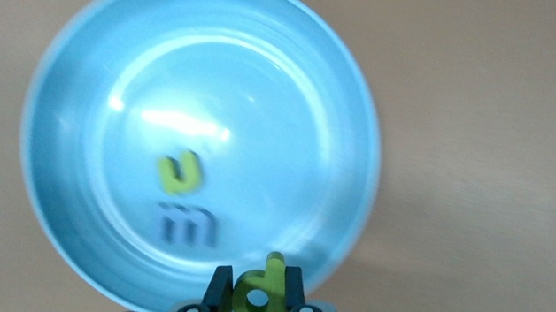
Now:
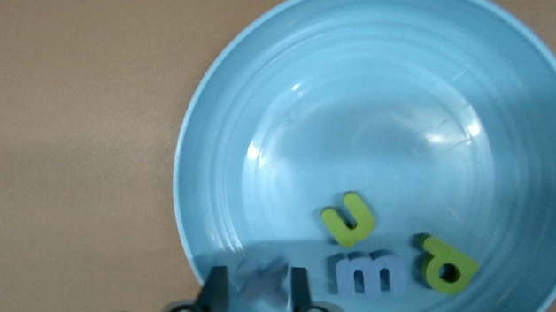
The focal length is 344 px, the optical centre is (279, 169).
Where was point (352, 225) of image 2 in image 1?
[180, 177]
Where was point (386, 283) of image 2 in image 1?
[191, 236]
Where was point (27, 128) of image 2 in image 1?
out of view
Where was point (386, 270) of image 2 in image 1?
[195, 225]
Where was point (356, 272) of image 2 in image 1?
[172, 221]
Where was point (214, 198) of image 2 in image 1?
[66, 114]
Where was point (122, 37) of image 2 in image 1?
out of view
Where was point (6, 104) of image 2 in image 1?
out of view
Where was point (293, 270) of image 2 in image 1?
on the gripper
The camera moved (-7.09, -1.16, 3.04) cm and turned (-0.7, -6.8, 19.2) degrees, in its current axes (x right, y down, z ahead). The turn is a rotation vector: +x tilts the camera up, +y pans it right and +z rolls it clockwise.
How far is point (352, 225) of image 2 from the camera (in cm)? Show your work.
In image 1: (180, 177)
Lens distortion: small
With the camera's turn undone = (180, 177) rotated by (0.7, 6.8, -19.2) degrees = (229, 197)
Disparity in x = 229 - 352 = -123 px
Pixels from centre = 229 - 279 = -50 px
Depth = (focal length · move right - pixels from centre · move ahead) / disparity = (344 · (-7.09) - (-50) · 3.04) / (-123) = (-2438.96 - (-152)) / (-123) = -2286.96 / (-123) = 18.6 cm
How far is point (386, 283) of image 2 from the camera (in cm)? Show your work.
In image 1: (191, 236)
Lens distortion: small
With the camera's turn undone = (191, 236) rotated by (0.7, 6.8, -19.2) degrees = (258, 248)
Disparity in x = 258 - 386 = -128 px
Pixels from centre = 258 - 279 = -21 px
Depth = (focal length · move right - pixels from centre · move ahead) / disparity = (344 · (-7.09) - (-21) · 3.04) / (-128) = (-2438.96 - (-63.84)) / (-128) = -2375.12 / (-128) = 18.6 cm
